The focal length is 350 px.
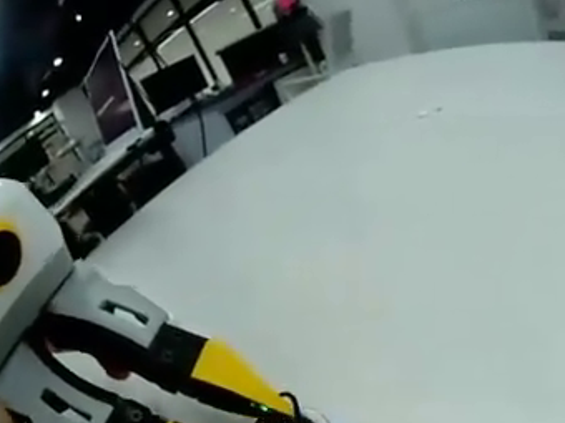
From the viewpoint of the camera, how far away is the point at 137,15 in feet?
12.386

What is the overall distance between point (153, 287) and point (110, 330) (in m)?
0.209

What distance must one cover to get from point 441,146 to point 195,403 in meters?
0.328

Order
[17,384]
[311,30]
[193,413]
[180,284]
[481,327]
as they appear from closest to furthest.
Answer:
[17,384], [481,327], [193,413], [180,284], [311,30]

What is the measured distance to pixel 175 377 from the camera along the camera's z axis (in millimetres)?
133

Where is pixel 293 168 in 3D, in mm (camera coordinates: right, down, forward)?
(14, -56, 454)

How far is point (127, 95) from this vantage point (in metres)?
0.651

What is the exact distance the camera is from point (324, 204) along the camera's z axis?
1.091 feet

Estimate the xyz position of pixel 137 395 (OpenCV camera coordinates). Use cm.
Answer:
(-10.7, 12.8, 21.1)

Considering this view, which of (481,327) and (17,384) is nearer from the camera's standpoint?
(17,384)

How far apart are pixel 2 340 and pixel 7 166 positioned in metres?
3.803

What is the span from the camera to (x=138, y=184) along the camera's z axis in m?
2.650

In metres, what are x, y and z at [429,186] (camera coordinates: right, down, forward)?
(0.126, -0.024, 0.285)

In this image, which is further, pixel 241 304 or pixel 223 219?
pixel 223 219

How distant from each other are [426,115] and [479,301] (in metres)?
0.340

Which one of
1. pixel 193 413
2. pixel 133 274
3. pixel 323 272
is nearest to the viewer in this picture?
pixel 193 413

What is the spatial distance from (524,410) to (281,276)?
192 mm

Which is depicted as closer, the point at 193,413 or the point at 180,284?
the point at 193,413

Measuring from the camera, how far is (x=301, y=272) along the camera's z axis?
0.256 meters

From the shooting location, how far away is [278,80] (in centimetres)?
224.4

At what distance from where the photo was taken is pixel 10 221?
4.06 inches

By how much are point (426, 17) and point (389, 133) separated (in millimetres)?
847

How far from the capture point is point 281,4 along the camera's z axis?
88.21 inches
